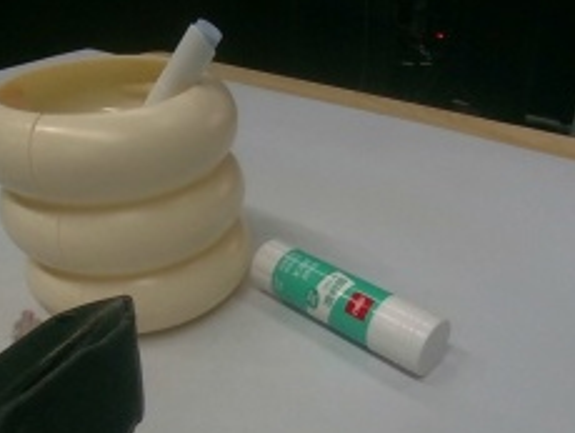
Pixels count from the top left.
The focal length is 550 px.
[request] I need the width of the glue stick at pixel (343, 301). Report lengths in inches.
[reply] 1.0 inches
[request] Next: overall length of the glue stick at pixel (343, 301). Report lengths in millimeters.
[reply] 99 millimeters
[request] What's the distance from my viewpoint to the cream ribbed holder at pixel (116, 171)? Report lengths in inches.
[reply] 7.5 inches
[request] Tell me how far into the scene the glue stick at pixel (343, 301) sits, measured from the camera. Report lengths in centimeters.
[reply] 23.2 centimeters
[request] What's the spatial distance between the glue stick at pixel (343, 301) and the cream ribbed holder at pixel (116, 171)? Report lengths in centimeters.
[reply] 10.1 centimeters
